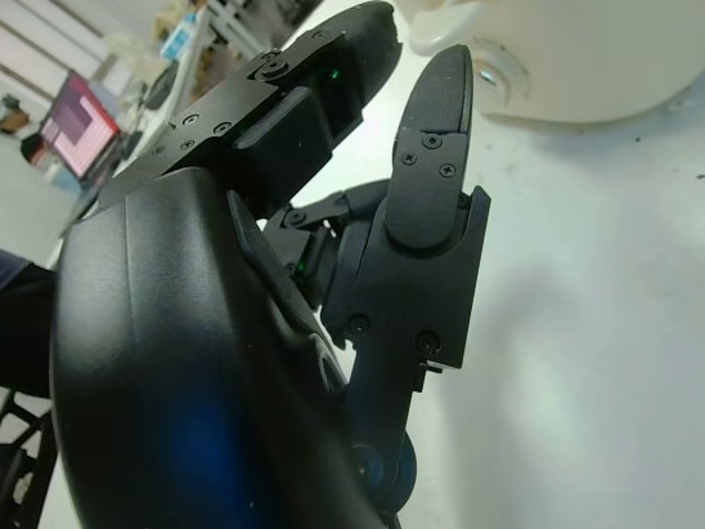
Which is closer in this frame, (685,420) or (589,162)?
(685,420)

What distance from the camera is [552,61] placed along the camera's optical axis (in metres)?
0.135

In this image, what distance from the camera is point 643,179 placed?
136mm

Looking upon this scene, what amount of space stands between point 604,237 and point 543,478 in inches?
3.30

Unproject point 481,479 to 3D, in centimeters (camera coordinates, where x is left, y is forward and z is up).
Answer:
(-4.4, 13.0, -7.3)

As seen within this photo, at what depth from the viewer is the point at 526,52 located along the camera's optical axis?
0.138 metres

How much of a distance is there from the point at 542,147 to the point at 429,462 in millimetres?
140

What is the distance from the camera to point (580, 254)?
0.457 feet

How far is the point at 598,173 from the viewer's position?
0.148m

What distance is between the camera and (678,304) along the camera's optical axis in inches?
4.51

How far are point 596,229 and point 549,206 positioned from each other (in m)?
0.021

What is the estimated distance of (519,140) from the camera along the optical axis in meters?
0.180

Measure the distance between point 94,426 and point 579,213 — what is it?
0.160 m

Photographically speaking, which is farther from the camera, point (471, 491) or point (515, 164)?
point (515, 164)

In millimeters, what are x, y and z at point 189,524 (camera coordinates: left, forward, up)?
(19, 45, -31)

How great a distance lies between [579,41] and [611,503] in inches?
5.56

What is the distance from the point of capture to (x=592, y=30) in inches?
4.80

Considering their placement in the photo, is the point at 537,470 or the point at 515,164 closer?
the point at 537,470

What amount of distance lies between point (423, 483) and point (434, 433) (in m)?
0.018

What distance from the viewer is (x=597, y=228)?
0.139m

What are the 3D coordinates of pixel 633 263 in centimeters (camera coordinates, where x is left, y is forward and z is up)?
(-9.3, 12.7, 0.0)
